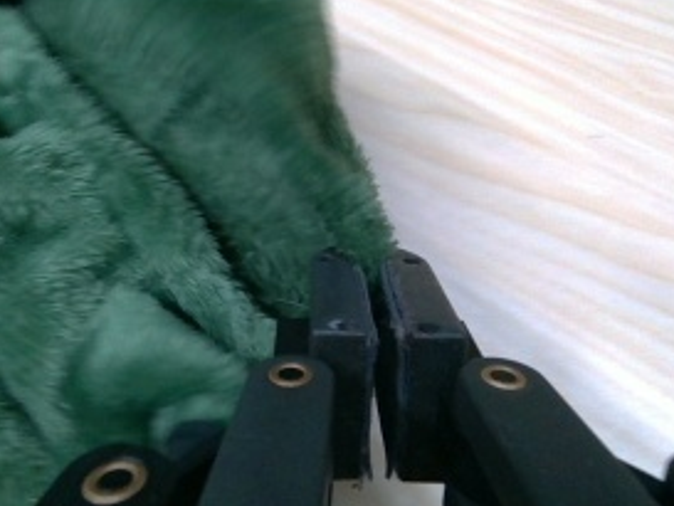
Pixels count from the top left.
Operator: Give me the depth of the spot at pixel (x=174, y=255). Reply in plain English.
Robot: From the viewpoint of this photo, the spot at pixel (x=174, y=255) is 0.106 meters away.
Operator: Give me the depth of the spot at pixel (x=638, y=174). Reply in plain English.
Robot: From the viewpoint of this photo, the spot at pixel (x=638, y=174) is 0.180 meters away.
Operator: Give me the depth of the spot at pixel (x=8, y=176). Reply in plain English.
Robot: From the viewpoint of this photo, the spot at pixel (x=8, y=176) is 0.111 meters away.
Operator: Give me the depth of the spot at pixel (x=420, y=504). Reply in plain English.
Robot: From the viewpoint of this photo, the spot at pixel (x=420, y=504) is 0.139 meters away.
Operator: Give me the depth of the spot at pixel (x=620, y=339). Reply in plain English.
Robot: From the viewpoint of this photo, the spot at pixel (x=620, y=339) is 0.155 meters away.
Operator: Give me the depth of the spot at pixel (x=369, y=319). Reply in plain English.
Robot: From the viewpoint of this photo, the spot at pixel (x=369, y=319) is 0.080 meters away.
